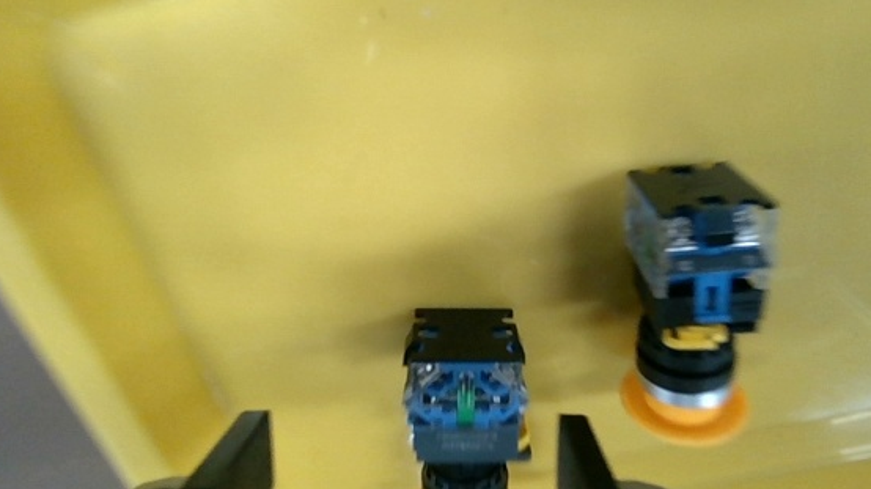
Query: Please report the left/right offset of the yellow tray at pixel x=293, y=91 from the gripper. I need it in mm.
Result: 36 millimetres to the left
Query: In the gripper's own coordinates, how far up or down is the yellow tray from its approach axis in mm?
Result: 93 millimetres up
